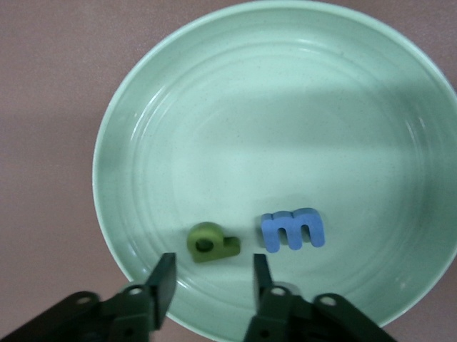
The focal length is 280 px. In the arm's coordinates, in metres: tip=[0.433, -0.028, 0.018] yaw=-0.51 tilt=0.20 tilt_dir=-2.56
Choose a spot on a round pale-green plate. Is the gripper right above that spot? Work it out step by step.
Round pale-green plate: pixel (273, 106)
Going straight down, the gripper lands at: (217, 263)
Error right in the image ≈ 0.034 m
Error up in the image ≈ 0.098 m
Image right, in the arm's axes = (cos(yaw), sin(yaw)) = (cos(-0.51), sin(-0.51)) = (0.873, -0.488)
Image up, in the arm's axes = (-sin(yaw), cos(yaw)) = (0.488, 0.873)
Move = error right * image right + error up * image up = 0.034 * (0.873, -0.488) + 0.098 * (0.488, 0.873) = (0.078, 0.069) m
Goal = tip + move = (0.433, -0.028) + (0.078, 0.069) = (0.511, 0.041) m
Length of the move = sqrt(0.078^2 + 0.069^2) = 0.104 m
Lined up (within 0.02 m)? 0.104 >= 0.02, so no
